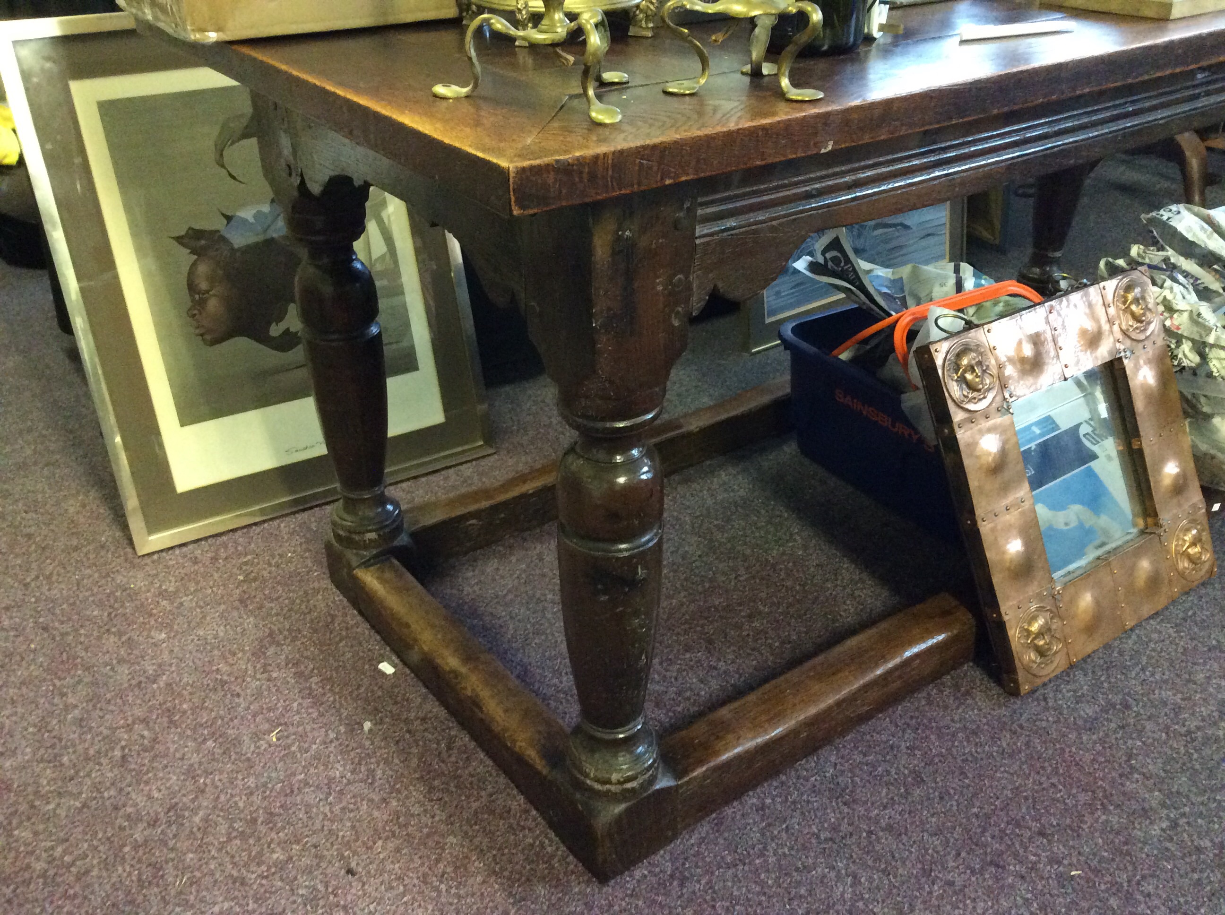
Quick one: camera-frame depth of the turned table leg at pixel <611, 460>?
That's 4.5 feet.
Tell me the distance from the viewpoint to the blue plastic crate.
Maybe 6.7 feet.
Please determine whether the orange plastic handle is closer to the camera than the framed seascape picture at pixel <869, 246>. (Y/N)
Y
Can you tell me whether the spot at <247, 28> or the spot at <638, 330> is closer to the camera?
That's the spot at <638, 330>.
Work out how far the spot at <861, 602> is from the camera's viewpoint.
Around 6.3 feet.
